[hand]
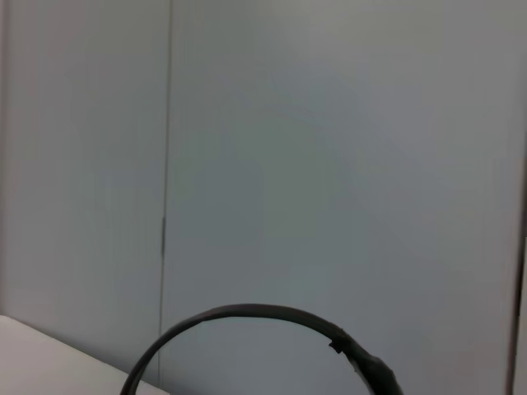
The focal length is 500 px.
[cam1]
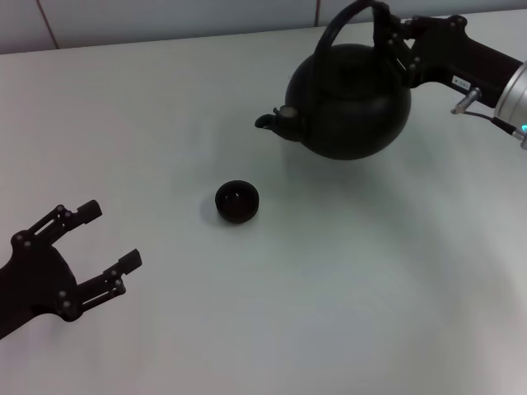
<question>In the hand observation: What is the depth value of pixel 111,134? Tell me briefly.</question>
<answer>It's about 0.637 meters away.</answer>
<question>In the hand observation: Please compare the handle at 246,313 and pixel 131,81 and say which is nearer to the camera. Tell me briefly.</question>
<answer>The handle at 246,313, I think.</answer>
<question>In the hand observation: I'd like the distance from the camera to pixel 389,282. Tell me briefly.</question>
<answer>That's 0.415 meters.</answer>
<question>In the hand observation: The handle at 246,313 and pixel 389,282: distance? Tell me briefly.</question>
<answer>I get 0.165 meters.</answer>
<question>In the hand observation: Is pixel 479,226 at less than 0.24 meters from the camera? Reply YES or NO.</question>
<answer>NO.</answer>
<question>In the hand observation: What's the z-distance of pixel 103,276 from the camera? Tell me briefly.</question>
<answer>Close to 0.657 meters.</answer>
